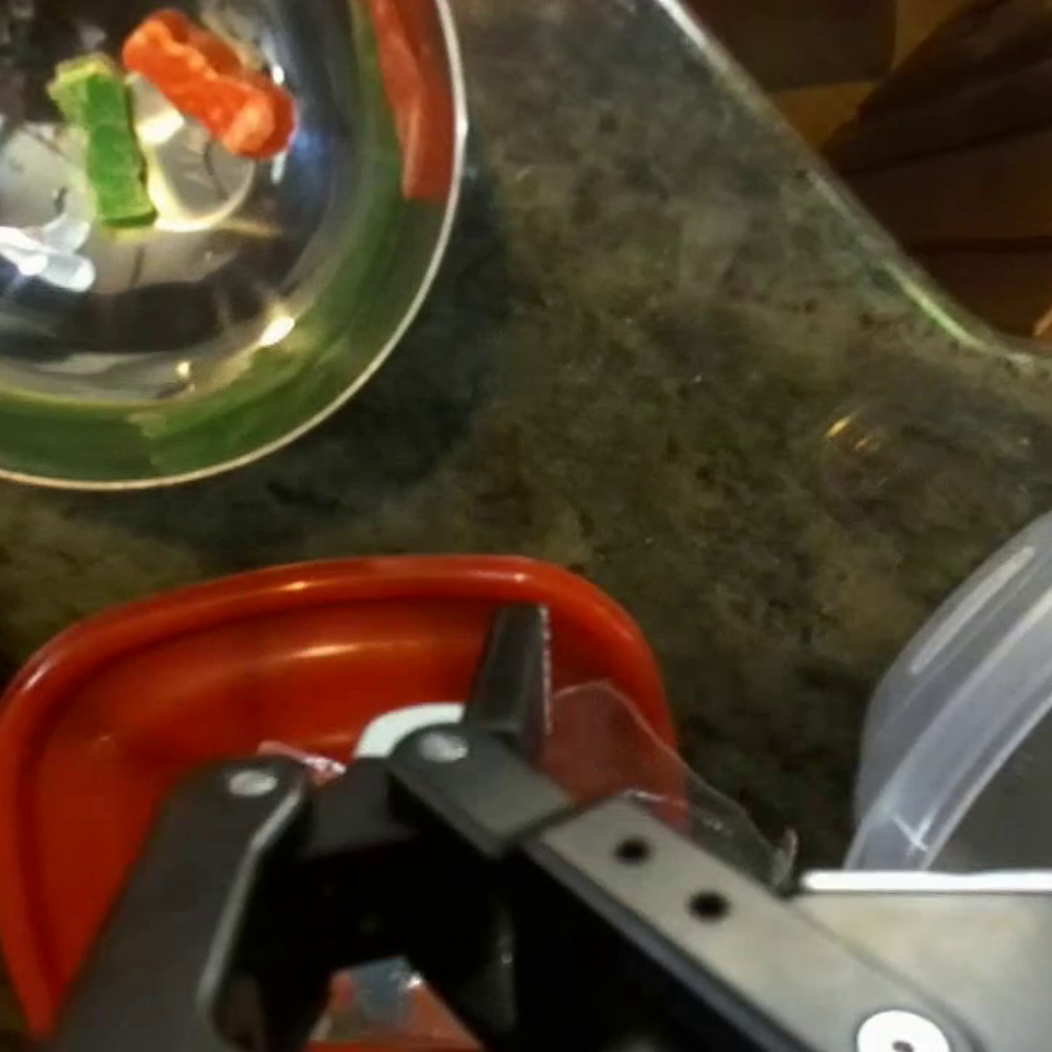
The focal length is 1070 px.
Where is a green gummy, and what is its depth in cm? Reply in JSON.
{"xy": [110, 142], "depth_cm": 21.3}
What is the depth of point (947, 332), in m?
0.255
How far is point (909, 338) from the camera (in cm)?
25.3
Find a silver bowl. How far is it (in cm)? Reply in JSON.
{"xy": [78, 316], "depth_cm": 19.1}
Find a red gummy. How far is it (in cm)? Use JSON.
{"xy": [214, 86], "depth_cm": 21.4}
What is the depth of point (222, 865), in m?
0.095
